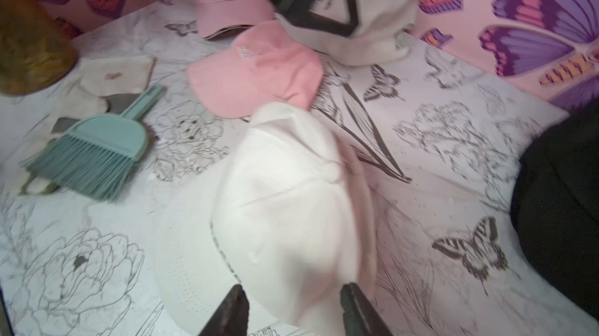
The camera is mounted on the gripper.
left/right shift for the teal brush: 27.2 cm to the left
the pink cap at 267,70 lateral displacement: 4.3 cm to the left
gripper advance to level with the pink cap at 267,70: 29.9 cm
